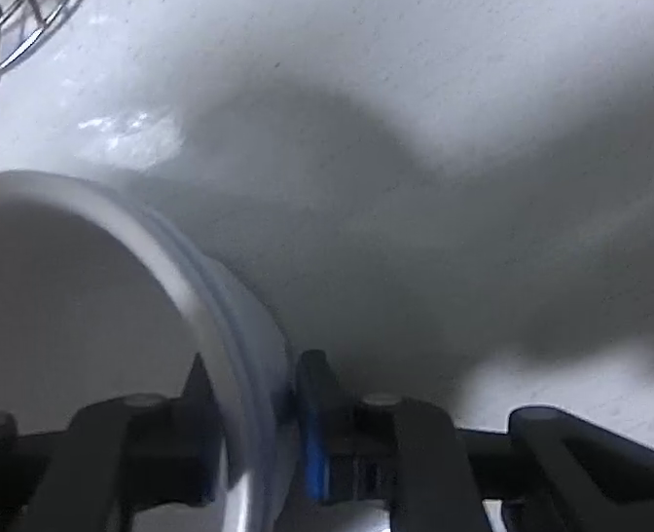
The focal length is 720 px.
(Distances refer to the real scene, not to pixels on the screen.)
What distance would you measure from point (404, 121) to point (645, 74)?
6.1cm

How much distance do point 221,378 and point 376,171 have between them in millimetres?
82

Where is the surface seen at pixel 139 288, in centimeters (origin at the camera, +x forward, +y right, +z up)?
(17.9, -4.7, -0.6)

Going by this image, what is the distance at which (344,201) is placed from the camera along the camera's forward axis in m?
0.182

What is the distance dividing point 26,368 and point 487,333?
0.117 metres

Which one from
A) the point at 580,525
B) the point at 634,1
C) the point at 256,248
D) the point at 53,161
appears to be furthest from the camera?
the point at 53,161

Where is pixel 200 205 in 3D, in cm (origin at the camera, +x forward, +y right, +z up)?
(20.3, -3.6, 1.7)

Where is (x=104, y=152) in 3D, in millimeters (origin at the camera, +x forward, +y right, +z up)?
(222, -71, 36)

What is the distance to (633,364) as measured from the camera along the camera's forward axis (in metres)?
0.148

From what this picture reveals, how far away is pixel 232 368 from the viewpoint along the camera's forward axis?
114 mm

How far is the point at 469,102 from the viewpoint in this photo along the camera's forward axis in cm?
16.8

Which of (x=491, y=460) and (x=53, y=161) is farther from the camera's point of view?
(x=53, y=161)

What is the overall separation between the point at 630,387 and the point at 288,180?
3.98 inches

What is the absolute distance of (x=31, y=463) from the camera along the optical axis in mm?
85

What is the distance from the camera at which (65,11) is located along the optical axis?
23.6cm

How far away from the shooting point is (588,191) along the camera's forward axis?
154 mm

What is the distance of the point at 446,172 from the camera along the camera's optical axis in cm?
17.0

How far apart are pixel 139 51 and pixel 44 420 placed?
11.8 cm

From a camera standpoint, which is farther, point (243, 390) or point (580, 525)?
point (243, 390)

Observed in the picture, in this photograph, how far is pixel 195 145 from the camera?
8.07 inches

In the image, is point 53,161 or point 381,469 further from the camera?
point 53,161

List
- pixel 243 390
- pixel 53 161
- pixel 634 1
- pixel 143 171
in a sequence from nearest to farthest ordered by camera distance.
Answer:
pixel 243 390 → pixel 634 1 → pixel 143 171 → pixel 53 161

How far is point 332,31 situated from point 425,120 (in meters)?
0.038
